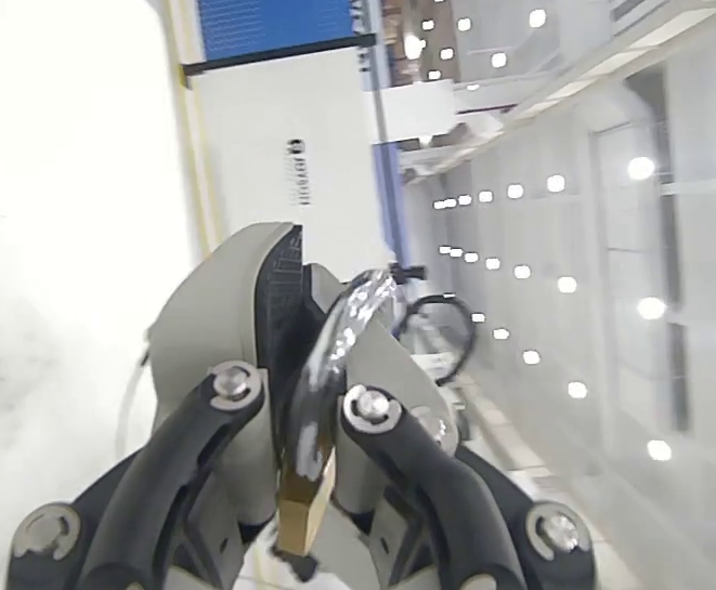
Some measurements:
Which is the far one, point 347,67 or point 601,341?
Point 601,341.

Range to point 478,56?
10.38 metres.

Does point 362,130 lie farther from the camera than point 61,223? (yes/no)
Yes.

Of point 476,136 and point 555,78, which one is farther from the camera?
Point 476,136.

Find the distance between point 61,223 and point 347,67.
2.84 metres.

What is the direct line distance between point 476,136 and point 601,341?
4.68 metres.

Tell me the distance between point 478,56 and point 362,130.
8.67 metres.

